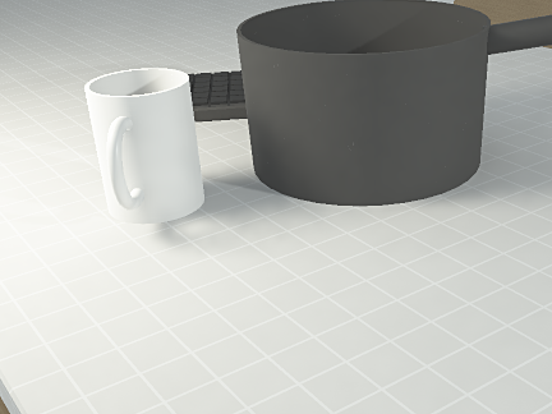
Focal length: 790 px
Compared with the spot at column 441, row 400, is the pot seen at column 400, row 99 closer to the camera? (yes/no)
Answer: No
The spot at column 418, row 316 — depth?
Answer: 45.1 centimeters
Say the depth of the mug seen at column 146, row 143.
Answer: 56.7 centimeters
What's the camera's distance to the spot at column 534, row 21?
Answer: 58.3 centimeters
distance from camera to the spot at column 256, row 93?
Answer: 60.8 centimeters
